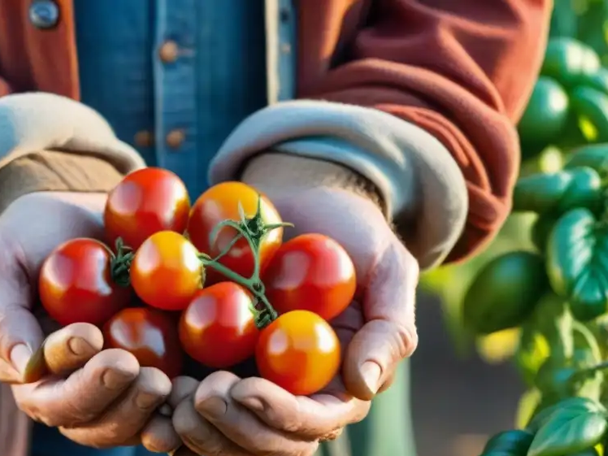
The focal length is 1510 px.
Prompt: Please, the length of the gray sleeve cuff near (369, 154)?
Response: Roughly 12.5cm.

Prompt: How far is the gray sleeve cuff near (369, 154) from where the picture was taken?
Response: Roughly 79.9cm.

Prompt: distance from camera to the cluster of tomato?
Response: Roughly 79.1cm.

